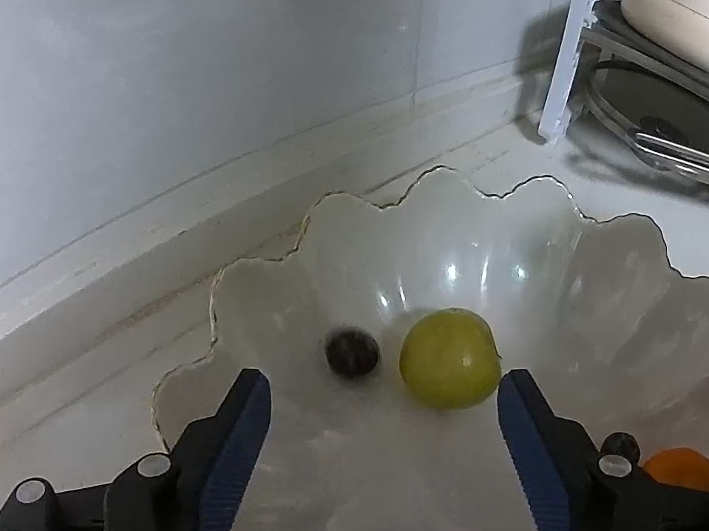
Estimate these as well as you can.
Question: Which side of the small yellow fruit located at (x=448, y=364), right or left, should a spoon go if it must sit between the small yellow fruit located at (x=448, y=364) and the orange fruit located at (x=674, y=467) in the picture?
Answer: right

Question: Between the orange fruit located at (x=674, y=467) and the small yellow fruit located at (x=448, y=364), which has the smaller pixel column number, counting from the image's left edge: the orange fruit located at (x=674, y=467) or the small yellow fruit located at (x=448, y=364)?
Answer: the small yellow fruit

